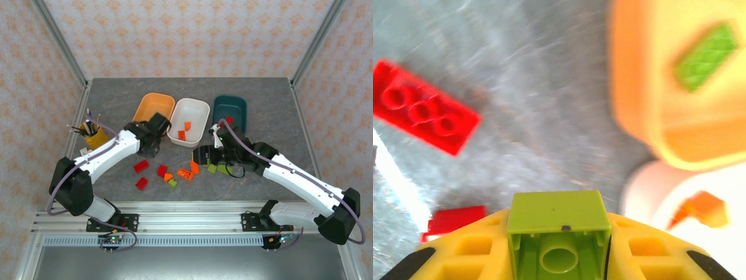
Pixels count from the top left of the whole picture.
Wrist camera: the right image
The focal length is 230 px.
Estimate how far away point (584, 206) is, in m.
0.07
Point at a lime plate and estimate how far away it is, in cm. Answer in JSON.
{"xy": [705, 55], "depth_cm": 20.4}
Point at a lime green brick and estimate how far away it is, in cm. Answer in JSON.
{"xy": [558, 230], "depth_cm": 6.3}
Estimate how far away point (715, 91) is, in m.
0.23
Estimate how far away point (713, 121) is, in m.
0.24
